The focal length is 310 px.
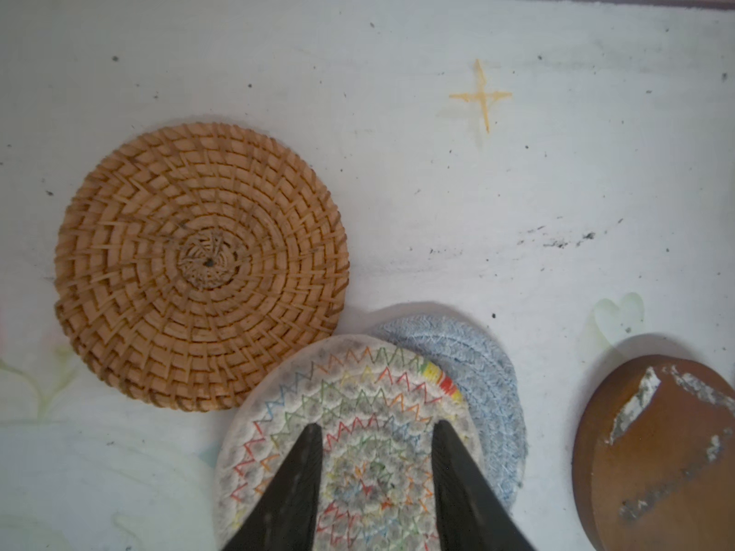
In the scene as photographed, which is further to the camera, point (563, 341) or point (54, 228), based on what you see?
point (563, 341)

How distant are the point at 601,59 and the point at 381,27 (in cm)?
13.0

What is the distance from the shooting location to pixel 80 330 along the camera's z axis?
117 mm

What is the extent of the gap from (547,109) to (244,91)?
0.505ft

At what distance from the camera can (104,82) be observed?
0.127m

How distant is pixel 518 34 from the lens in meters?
0.160

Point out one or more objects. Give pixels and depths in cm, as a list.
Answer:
- rattan mat (202,267): 12.6 cm
- grey-blue mat (478,372): 14.2 cm
- cream woven mat (359,377): 12.7 cm

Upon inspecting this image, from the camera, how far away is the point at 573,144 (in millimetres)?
164

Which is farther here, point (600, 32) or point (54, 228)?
point (600, 32)

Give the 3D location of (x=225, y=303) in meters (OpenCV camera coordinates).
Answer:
(-0.057, 0.010, 0.127)

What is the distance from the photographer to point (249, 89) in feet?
0.447

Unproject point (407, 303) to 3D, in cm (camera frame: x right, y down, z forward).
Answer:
(1.9, 1.2, 14.5)

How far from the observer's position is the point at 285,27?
139 millimetres

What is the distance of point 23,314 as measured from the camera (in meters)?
0.120

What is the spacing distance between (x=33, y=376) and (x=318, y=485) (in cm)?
11.5

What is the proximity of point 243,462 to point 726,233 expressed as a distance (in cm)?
28.7

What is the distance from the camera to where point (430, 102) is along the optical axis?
15.0 cm
